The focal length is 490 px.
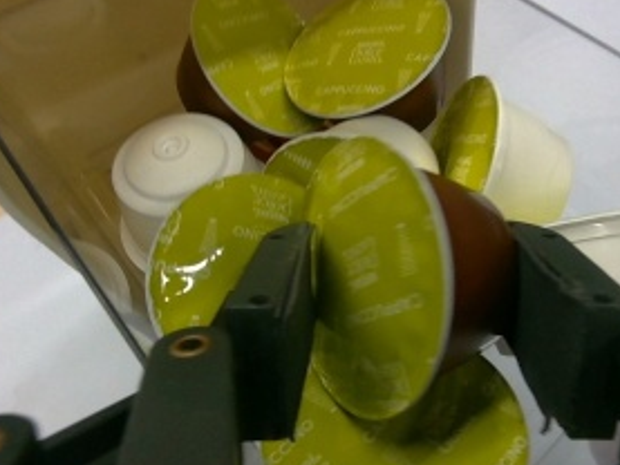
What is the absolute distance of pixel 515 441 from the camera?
0.09m

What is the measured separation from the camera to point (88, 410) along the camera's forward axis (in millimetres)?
260

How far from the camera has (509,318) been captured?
0.280ft

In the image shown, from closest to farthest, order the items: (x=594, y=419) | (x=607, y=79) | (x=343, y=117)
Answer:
1. (x=594, y=419)
2. (x=343, y=117)
3. (x=607, y=79)

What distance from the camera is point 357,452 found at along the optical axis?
0.09 m

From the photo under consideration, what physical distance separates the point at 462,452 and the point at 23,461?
0.07m

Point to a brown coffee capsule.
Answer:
[399, 278]

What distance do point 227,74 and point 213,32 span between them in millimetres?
13

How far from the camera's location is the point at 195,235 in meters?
0.10

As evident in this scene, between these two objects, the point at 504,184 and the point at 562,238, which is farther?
the point at 504,184

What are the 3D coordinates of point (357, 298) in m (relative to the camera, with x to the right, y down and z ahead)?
(0.008, 0.011, 0.084)

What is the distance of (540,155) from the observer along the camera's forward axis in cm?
11.5

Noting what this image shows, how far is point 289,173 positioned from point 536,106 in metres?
0.28

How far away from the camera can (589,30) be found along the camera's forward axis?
1.204 ft

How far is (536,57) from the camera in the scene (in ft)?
1.18

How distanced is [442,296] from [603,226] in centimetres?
4.2

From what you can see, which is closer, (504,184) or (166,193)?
(504,184)

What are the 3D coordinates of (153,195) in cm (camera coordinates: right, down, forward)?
(-4.1, -1.0, 13.6)
